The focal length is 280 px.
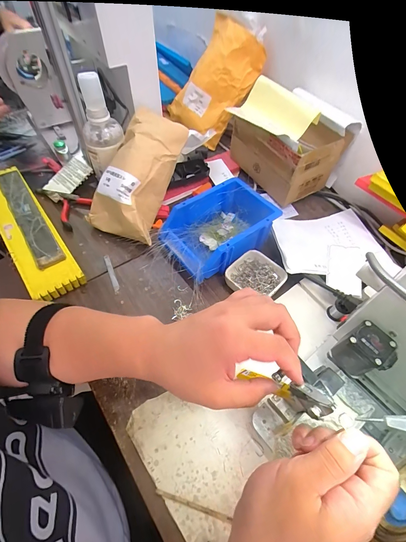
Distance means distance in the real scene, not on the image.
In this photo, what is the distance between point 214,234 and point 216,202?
0.060 metres

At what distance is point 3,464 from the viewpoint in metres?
0.239

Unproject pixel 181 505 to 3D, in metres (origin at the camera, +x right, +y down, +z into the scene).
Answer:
(-0.023, 0.259, 0.305)

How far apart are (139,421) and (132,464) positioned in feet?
0.146

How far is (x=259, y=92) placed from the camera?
534 millimetres

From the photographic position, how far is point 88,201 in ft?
1.833

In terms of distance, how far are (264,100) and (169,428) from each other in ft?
1.947

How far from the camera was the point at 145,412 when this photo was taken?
0.356 m

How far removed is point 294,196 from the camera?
0.559 meters

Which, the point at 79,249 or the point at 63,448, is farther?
the point at 79,249

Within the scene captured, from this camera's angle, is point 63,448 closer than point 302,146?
Yes

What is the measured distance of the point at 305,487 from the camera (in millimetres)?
190

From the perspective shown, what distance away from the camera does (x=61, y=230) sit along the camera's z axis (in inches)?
20.67

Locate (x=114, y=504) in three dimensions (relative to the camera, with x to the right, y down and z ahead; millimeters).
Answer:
(-113, 298, 352)

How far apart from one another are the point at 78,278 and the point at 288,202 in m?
0.426

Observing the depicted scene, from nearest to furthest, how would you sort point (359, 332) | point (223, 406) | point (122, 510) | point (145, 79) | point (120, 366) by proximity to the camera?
point (223, 406) < point (120, 366) < point (359, 332) < point (122, 510) < point (145, 79)

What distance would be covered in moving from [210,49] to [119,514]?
0.876 metres

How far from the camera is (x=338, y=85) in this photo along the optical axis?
1.626 feet

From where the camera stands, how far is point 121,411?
35.6cm

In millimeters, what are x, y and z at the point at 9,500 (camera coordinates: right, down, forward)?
(-161, 190, 229)

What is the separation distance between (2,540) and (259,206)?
20.31 inches

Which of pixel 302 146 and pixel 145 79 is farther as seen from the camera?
pixel 145 79

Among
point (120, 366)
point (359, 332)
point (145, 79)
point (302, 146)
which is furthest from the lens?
point (145, 79)
